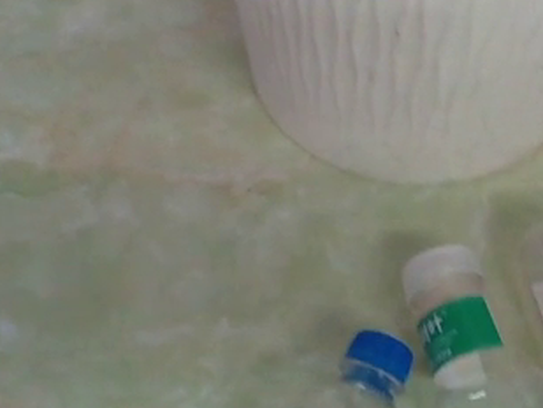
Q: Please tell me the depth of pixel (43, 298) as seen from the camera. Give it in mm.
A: 391
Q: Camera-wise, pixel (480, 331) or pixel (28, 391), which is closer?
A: pixel (480, 331)
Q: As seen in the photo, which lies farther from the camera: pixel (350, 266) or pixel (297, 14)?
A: pixel (350, 266)
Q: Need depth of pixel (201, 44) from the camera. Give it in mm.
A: 491
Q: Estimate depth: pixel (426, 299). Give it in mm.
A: 332
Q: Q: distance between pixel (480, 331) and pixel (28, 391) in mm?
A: 226
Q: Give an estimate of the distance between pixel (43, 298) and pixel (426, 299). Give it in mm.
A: 208
